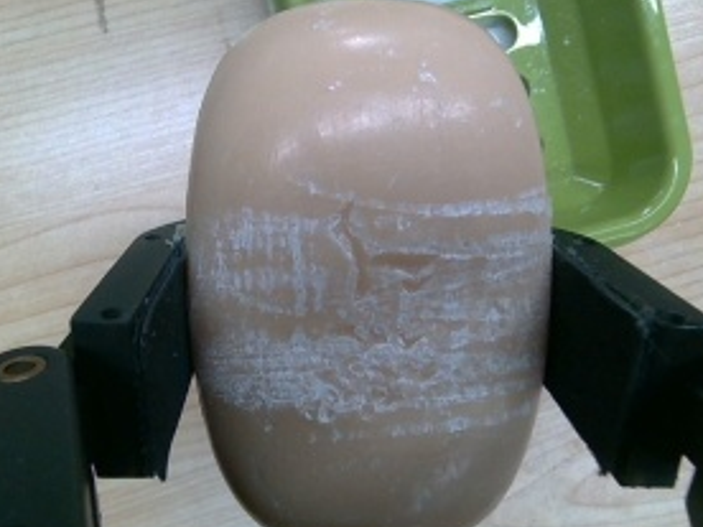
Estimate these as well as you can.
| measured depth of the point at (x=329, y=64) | 68 millimetres |
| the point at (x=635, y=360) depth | 68 millimetres |
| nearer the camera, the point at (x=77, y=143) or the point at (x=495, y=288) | The point at (x=495, y=288) |
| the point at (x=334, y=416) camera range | 71 millimetres |
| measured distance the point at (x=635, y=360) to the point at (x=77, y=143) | 157 millimetres |
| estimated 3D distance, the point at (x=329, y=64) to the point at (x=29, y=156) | 134 millimetres |
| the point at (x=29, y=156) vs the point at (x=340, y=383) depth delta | 90 millimetres |
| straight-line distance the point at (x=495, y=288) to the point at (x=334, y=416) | 26 millimetres |
